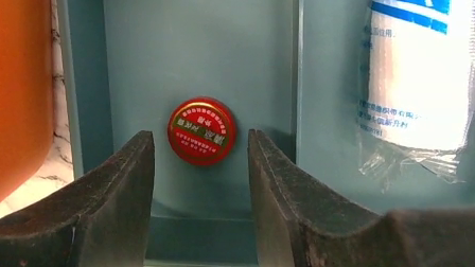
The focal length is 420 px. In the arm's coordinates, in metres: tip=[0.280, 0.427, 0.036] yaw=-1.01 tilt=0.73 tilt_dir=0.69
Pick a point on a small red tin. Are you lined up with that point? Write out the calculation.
Small red tin: pixel (203, 126)
Going straight down, the gripper lands at: (204, 132)
Gap right in the picture ≈ -0.001 m
Gap up in the picture ≈ 0.003 m
Picture right, in the arm's axes = (cos(yaw), sin(yaw)) = (cos(-1.01), sin(-1.01)) = (0.532, -0.847)
Picture up, in the arm's axes = (-sin(yaw), cos(yaw)) = (0.847, 0.532)
Move = gap right × picture right + gap up × picture up = -0.001 × (0.532, -0.847) + 0.003 × (0.847, 0.532) = (0.002, 0.002) m
Target = tip + move = (0.280, 0.427) + (0.002, 0.002) = (0.282, 0.429) m
Length of the move = √(0.002² + 0.002²) = 0.003 m
Lined up (within 0.02 m)? 0.003 < 0.02, so yes
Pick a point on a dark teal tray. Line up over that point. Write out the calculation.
Dark teal tray: pixel (194, 19)
Going straight down, the gripper lands at: (204, 132)
Gap right in the picture ≈ -0.004 m
Gap up in the picture ≈ 0.043 m
Picture right, in the arm's axes = (cos(yaw), sin(yaw)) = (cos(-1.01), sin(-1.01)) = (0.532, -0.847)
Picture up, in the arm's axes = (-sin(yaw), cos(yaw)) = (0.847, 0.532)
Move = gap right × picture right + gap up × picture up = -0.004 × (0.532, -0.847) + 0.043 × (0.847, 0.532) = (0.034, 0.026) m
Target = tip + move = (0.280, 0.427) + (0.034, 0.026) = (0.314, 0.453) m
Length of the move = √(0.034² + 0.026²) = 0.043 m
Lined up already (within 0.02 m)? 0.043 ≥ 0.02, so no
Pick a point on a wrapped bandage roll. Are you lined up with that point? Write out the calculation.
Wrapped bandage roll: pixel (428, 30)
Going straight down, the gripper lands at: (204, 132)
Gap right in the picture ≈ 0.071 m
Gap up in the picture ≈ 0.039 m
Picture right, in the arm's axes = (cos(yaw), sin(yaw)) = (cos(-1.01), sin(-1.01)) = (0.532, -0.847)
Picture up, in the arm's axes = (-sin(yaw), cos(yaw)) = (0.847, 0.532)
Move = gap right × picture right + gap up × picture up = 0.071 × (0.532, -0.847) + 0.039 × (0.847, 0.532) = (0.071, -0.039) m
Target = tip + move = (0.280, 0.427) + (0.071, -0.039) = (0.351, 0.388) m
Length of the move = √(0.071² + (-0.039)²) = 0.081 m
Lined up (within 0.02 m)? 0.081 ≥ 0.02, so no
